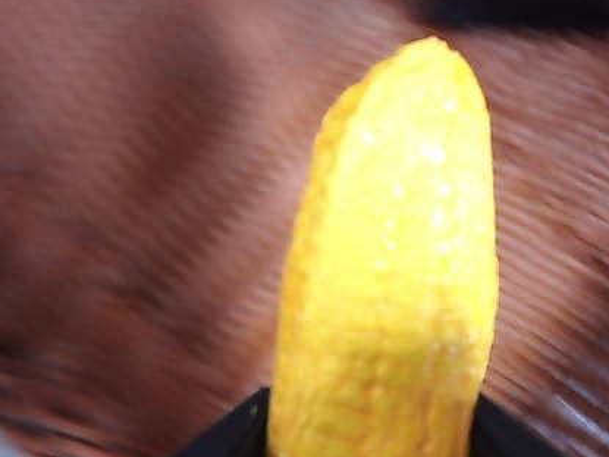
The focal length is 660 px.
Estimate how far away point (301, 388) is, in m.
0.116
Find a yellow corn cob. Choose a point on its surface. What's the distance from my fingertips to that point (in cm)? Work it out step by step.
Where the fingertips would meet: pixel (362, 409), depth ≈ 13.3 cm
Yellow corn cob: pixel (389, 294), depth ≈ 11.0 cm
Forward = object depth - fingertip depth = 11.0 - 13.3 = -2.3 cm
Right of the fingertips ≈ 0.4 cm
Down from the fingertips ≈ -2.4 cm
Total distance = √(forward² + right² + down²) = √((-2.3)² + 0.4² + (-2.4)²) = 3.3 cm
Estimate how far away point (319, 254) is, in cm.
11.3
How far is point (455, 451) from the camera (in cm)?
12.0
